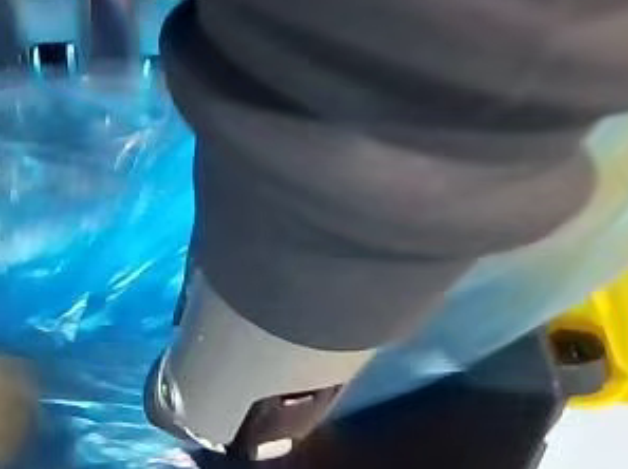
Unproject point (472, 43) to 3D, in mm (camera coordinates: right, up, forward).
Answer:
(14, 18, 62)

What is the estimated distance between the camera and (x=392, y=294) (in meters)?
0.083

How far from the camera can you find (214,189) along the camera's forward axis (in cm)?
8.0

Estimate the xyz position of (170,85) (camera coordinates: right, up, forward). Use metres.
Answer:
(-0.018, 0.018, 0.076)

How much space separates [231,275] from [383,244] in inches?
0.91

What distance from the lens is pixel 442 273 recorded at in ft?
0.260

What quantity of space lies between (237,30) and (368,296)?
0.037 meters

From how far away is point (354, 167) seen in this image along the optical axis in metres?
0.073

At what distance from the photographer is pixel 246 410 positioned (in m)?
0.106

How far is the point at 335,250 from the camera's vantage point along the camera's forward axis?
0.080 meters

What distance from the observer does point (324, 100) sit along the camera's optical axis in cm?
7.0

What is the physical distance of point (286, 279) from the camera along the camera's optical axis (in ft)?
0.283

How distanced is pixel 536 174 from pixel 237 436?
0.235 ft

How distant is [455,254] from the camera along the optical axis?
0.250ft

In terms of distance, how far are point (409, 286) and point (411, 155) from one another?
0.69 inches

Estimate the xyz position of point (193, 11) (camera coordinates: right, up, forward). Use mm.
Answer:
(-13, 25, 69)
